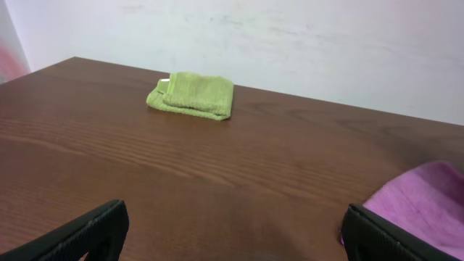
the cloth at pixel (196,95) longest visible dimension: 159 millimetres.
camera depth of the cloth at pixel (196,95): 480 millimetres.
